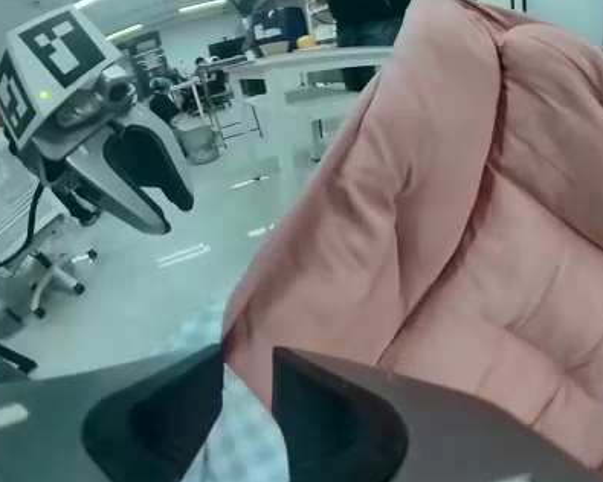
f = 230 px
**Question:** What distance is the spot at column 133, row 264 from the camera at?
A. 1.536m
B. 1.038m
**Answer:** B

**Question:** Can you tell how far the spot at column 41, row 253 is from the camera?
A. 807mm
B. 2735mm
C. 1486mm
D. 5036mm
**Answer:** A

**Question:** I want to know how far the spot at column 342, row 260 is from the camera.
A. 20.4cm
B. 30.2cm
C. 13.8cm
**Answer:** A

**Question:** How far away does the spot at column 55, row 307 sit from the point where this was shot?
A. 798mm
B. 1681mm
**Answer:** A

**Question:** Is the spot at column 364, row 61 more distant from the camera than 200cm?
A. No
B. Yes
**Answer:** A

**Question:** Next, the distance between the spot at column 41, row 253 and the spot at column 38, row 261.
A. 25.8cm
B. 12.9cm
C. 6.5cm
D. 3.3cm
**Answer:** C

